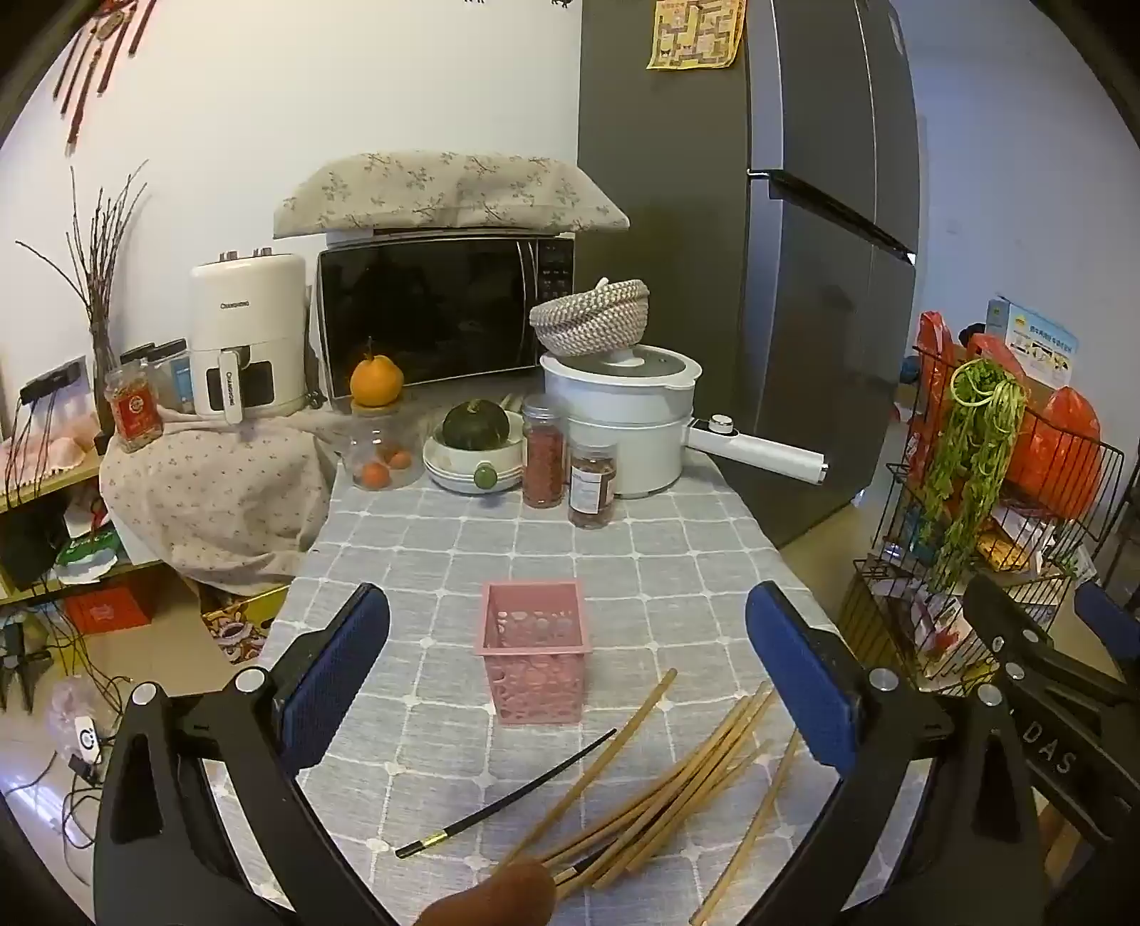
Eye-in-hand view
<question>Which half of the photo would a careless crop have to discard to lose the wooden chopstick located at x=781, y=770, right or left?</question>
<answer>right</answer>
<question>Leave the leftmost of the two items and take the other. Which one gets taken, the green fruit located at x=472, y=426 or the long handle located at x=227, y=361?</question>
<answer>the green fruit</answer>
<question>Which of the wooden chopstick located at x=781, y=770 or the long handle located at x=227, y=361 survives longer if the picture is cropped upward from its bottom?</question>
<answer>the long handle</answer>
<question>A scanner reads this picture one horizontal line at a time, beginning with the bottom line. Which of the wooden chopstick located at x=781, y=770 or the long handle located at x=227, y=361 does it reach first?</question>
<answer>the wooden chopstick</answer>
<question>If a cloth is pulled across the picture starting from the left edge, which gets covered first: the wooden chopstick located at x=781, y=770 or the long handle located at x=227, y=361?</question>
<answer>the long handle</answer>
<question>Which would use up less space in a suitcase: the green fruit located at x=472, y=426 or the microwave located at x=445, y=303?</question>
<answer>the green fruit</answer>
